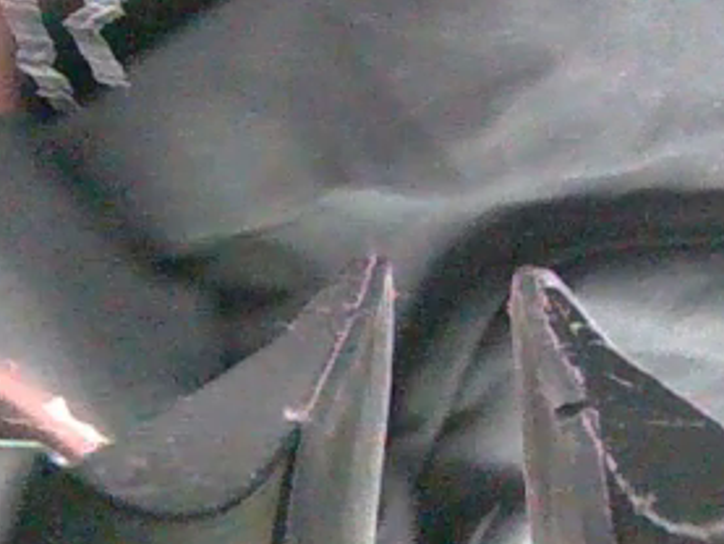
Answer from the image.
Seen from the camera, the spot at pixel (301,210) lies at a depth of 19.4 centimetres.
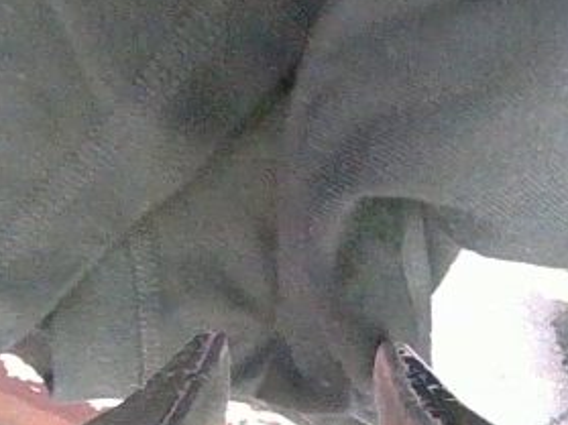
Seen from the camera, the spot at pixel (125,328) lies at a depth of 20.7 centimetres.
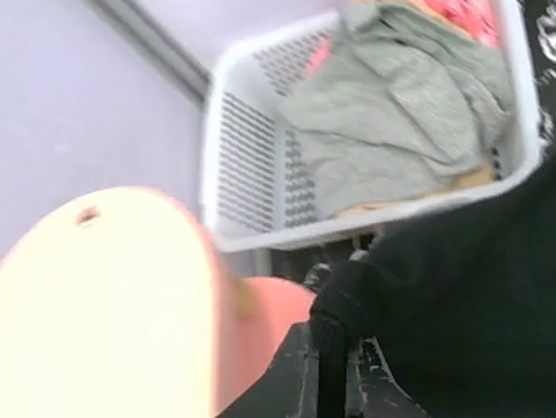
Seen from the camera, the spot at pixel (39,321) lies at a depth of 37.1 centimetres.
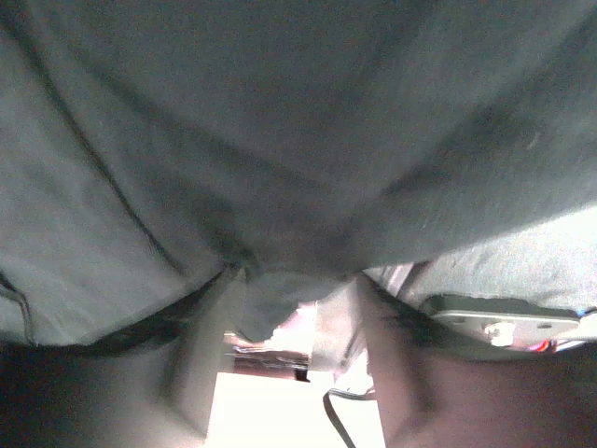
Seen from the camera, the spot at pixel (173,424) lies at a depth of 6.8 centimetres.
